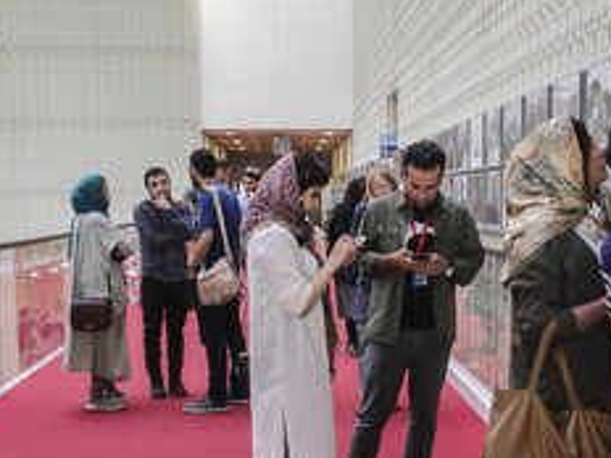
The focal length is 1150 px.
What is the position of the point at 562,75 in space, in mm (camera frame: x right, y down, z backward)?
(1469, -888, -6541)

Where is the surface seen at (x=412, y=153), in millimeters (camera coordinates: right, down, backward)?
(444, -311, -4798)

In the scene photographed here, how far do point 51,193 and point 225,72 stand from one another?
4871 mm

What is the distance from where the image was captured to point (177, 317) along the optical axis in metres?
8.64

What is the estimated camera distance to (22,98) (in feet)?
91.7

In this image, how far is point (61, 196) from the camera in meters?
28.0

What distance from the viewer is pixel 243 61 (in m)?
28.2

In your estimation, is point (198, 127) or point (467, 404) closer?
point (467, 404)

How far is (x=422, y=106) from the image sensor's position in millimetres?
14492

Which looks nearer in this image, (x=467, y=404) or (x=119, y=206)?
(x=467, y=404)

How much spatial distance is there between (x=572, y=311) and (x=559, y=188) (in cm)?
35

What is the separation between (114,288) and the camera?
27.3ft

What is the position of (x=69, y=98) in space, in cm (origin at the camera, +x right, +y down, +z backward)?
(-530, -296, -2804)

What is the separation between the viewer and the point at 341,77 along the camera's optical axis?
27.8 meters

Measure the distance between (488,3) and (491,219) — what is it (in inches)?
80.9

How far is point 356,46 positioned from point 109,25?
576cm

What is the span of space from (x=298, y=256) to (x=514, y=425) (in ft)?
4.34

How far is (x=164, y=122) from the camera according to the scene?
90.9 feet

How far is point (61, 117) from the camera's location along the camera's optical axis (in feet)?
91.6

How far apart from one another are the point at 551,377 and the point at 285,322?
126 cm
